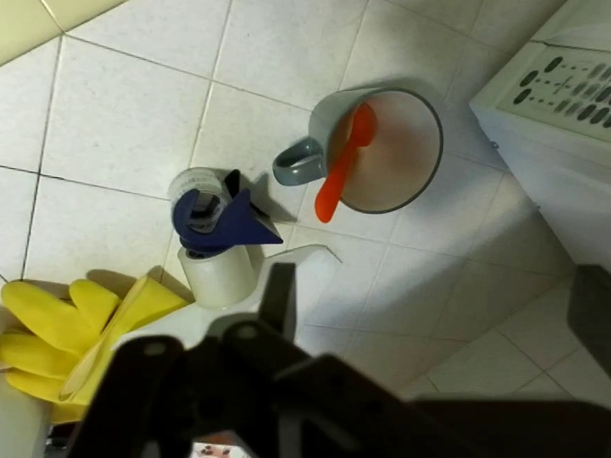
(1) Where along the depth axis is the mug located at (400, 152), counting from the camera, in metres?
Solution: 0.426 meters
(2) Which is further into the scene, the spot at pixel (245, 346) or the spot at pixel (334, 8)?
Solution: the spot at pixel (334, 8)
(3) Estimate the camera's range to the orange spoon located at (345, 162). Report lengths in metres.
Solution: 0.388 meters
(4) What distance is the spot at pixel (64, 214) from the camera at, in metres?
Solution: 0.429 meters
